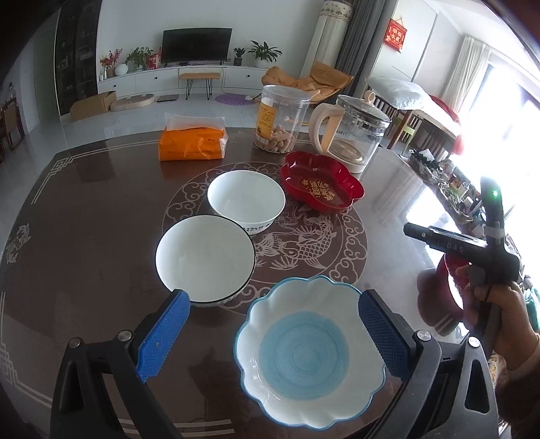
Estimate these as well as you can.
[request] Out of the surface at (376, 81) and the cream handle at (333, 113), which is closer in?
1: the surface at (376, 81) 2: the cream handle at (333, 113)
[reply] 2: the cream handle at (333, 113)
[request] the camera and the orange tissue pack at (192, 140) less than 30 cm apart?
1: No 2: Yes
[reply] 1: No
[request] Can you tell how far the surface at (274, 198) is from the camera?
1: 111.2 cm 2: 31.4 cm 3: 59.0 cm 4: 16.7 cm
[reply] 2: 31.4 cm
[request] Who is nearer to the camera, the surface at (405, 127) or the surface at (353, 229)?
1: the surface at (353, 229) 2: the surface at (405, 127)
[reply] 1: the surface at (353, 229)
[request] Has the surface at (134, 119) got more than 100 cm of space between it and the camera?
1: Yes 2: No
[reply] 1: Yes
